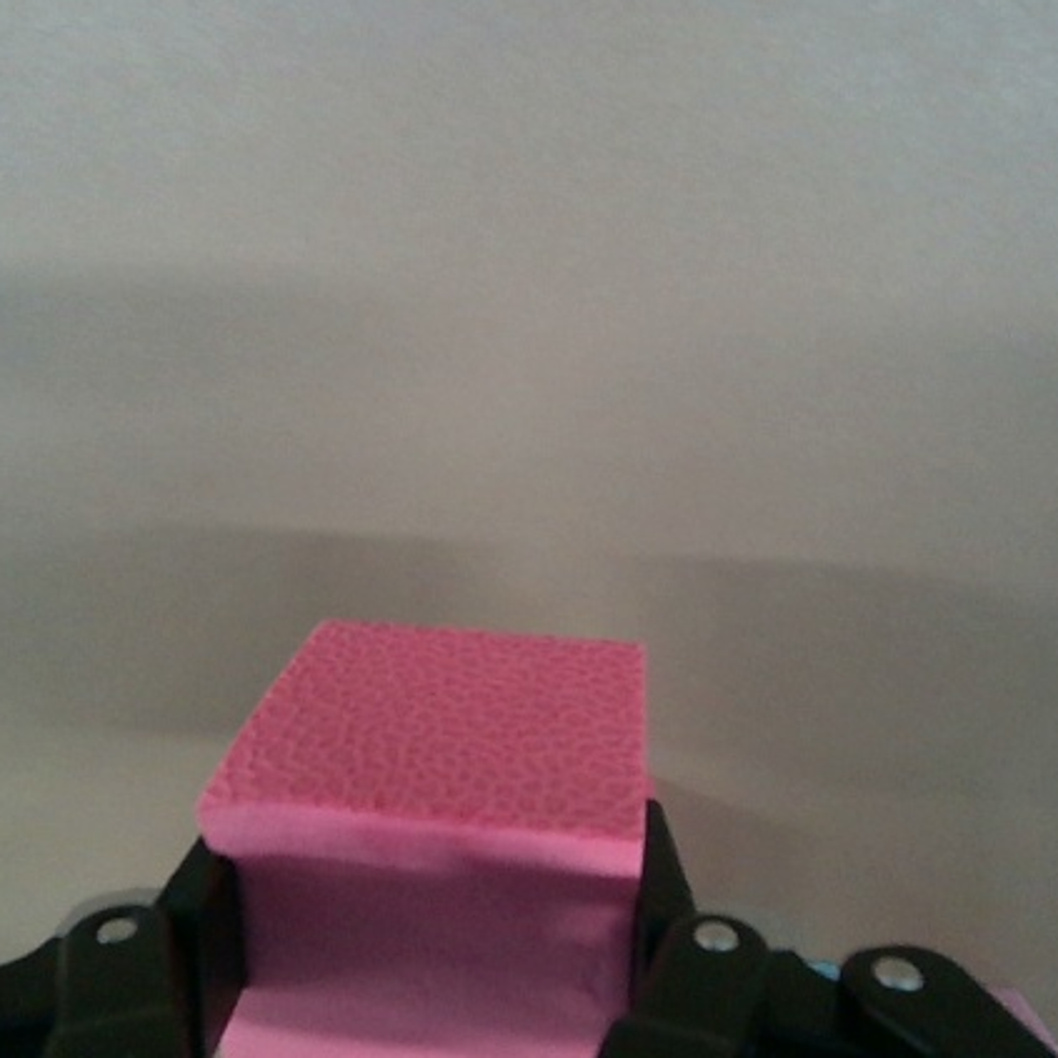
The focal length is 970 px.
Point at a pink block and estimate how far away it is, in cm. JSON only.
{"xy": [426, 804], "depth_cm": 13.4}
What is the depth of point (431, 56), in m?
0.236
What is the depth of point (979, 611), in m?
0.273
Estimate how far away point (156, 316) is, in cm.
26.5
